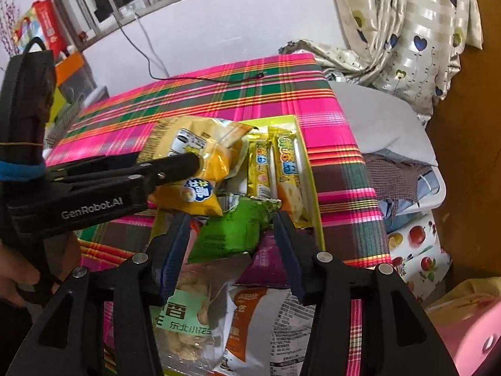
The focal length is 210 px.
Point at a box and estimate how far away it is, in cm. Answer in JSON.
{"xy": [313, 195], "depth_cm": 17.9}
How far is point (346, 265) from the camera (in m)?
0.069
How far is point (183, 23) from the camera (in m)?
0.611
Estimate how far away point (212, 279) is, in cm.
15.2
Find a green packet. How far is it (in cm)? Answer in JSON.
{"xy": [231, 230], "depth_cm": 14.9}
